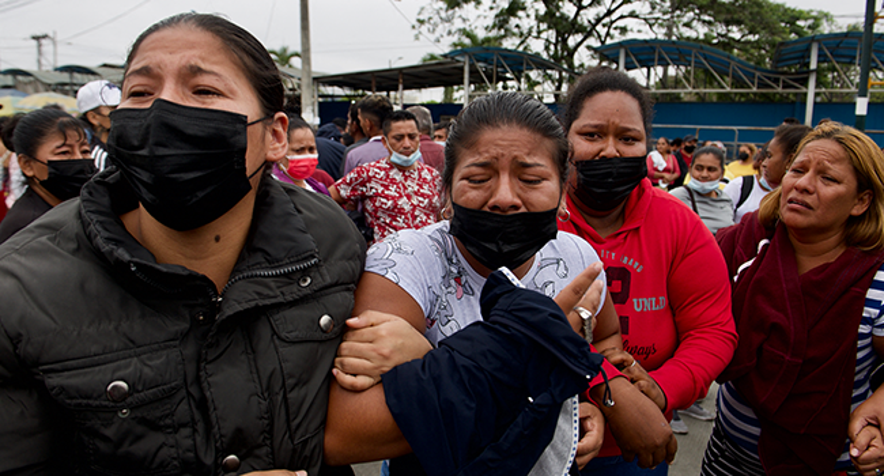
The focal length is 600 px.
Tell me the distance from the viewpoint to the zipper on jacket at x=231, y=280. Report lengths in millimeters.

633

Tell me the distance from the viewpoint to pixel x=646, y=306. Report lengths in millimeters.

903

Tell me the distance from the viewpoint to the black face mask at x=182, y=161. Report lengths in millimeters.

629

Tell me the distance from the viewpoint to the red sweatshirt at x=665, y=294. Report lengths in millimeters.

911

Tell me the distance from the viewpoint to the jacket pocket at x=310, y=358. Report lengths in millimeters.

633

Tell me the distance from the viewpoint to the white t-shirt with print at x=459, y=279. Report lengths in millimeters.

766

